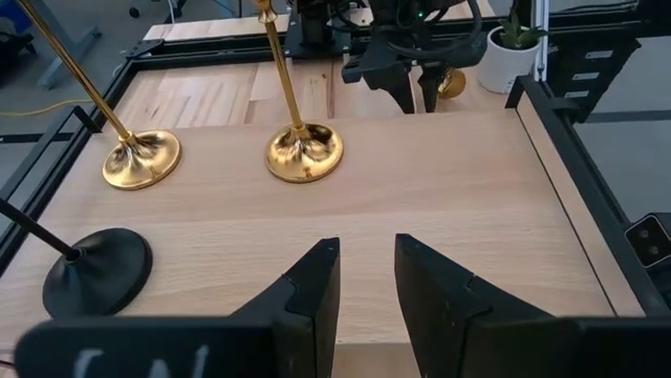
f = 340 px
### Between pixel 154,258 and the gold candlesticks at pixel 302,147, what's closest to the camera? Answer in JSON.
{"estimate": "pixel 154,258"}

### what's the real distance pixel 592,236 to pixel 317,110
Use m. Round it. Answer in JSON.
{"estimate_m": 0.42}

### What's the length of the vector from the black candlestick at pixel 100,270 to pixel 620,185? Use m. Round it. Answer in JSON.
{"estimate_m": 1.76}

